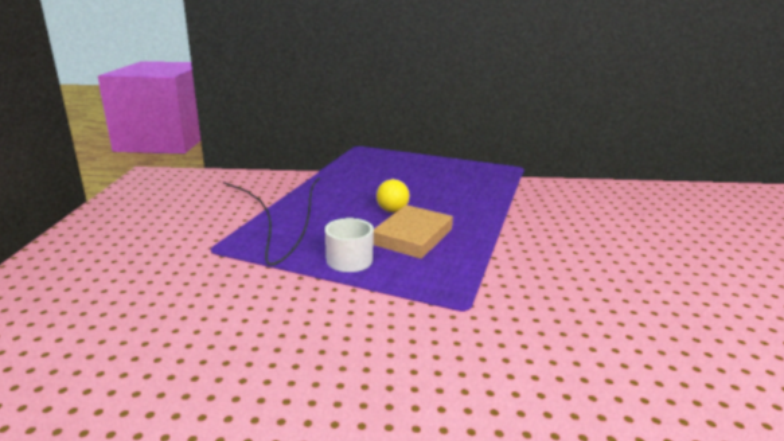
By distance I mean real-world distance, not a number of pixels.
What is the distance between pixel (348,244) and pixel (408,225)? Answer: Around 9 cm
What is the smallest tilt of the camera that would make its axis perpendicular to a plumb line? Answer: Around 25 degrees
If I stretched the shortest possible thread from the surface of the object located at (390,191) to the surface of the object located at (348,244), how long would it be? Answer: Around 9 cm
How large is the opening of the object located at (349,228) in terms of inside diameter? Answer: Around 4 cm
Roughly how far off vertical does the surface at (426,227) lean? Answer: Around 89 degrees
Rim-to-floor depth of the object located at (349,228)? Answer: Around 3 cm
